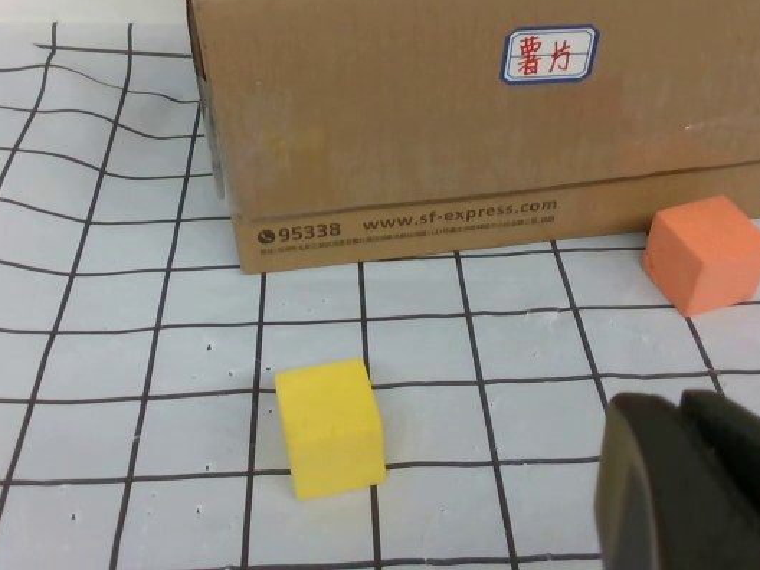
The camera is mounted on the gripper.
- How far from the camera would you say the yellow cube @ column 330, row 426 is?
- ~32.2 cm
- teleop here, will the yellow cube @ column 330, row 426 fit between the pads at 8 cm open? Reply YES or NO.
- YES
